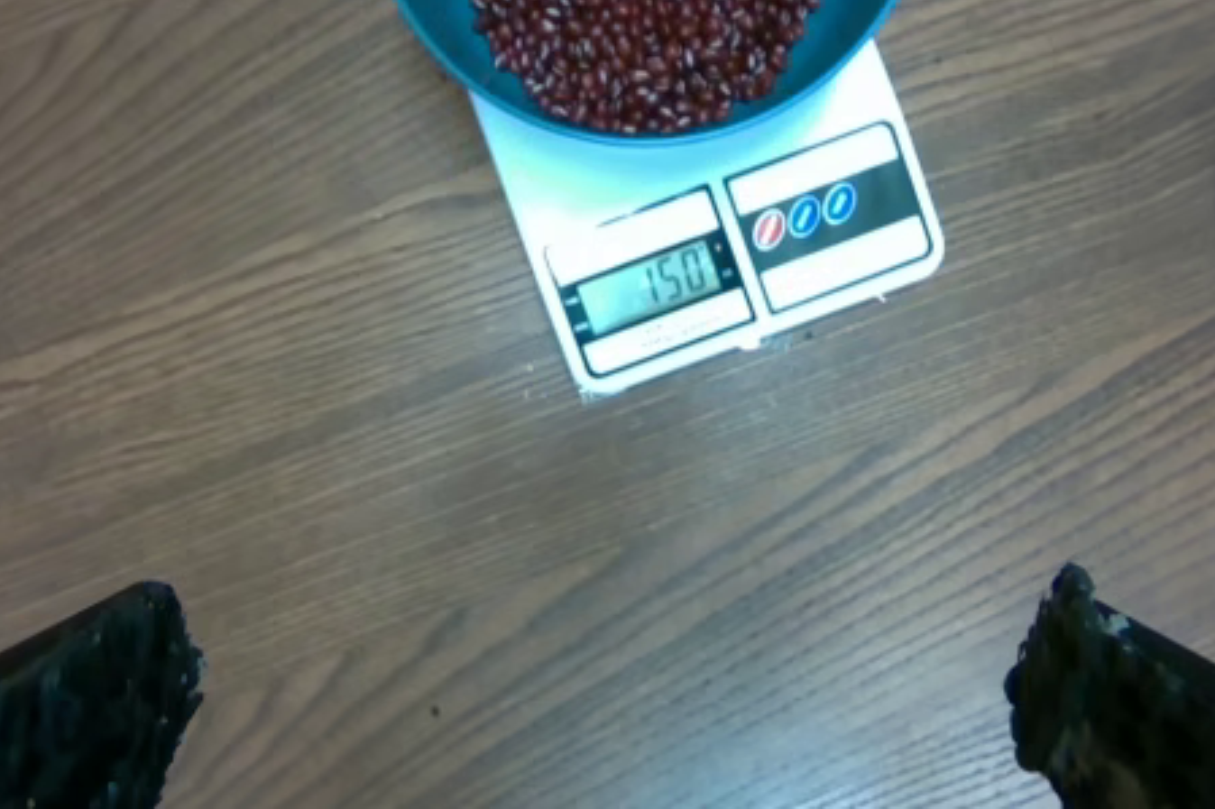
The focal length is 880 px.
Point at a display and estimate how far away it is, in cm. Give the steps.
Position in the image: (669, 280)
Edge pixels: (587, 311), (714, 264)
Size in pixels = √((714 − 587)² + (311 − 264)²) = 135 px
Actual size ≈ 5.2 cm
Depth = focal length × actual size / size in pixels = 880 × 5.2 / 135 = 33.9 cm
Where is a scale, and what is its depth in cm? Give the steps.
Position in the image: (731, 236)
Edge pixels: (528, 251), (908, 127)
Size in pixels = √((908 − 528)² + (251 − 127)²) = 400 px
Actual size ≈ 15.4 cm
Depth = focal length × actual size / size in pixels = 880 × 15.4 / 400 = 33.9 cm
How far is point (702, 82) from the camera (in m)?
0.305
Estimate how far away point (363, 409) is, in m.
0.357
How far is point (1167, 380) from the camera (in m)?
0.351
